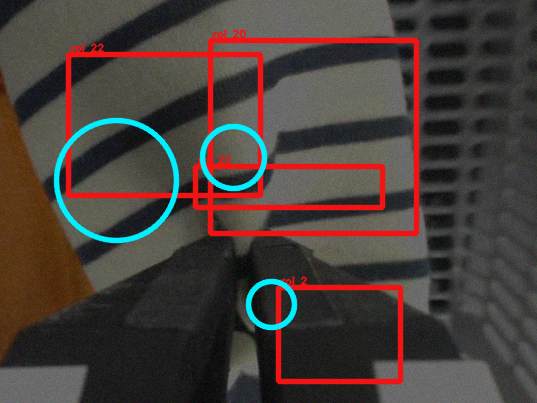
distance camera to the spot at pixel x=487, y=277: 369 mm
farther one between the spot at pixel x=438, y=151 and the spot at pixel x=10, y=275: The spot at pixel x=438, y=151
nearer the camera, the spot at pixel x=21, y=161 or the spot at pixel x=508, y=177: The spot at pixel x=21, y=161
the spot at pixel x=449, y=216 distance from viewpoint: 371 mm
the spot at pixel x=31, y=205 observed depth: 288 mm
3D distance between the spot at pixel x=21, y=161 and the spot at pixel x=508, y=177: 235 mm
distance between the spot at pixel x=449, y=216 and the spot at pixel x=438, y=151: 39 mm
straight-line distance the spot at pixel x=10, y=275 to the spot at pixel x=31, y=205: 34 mm
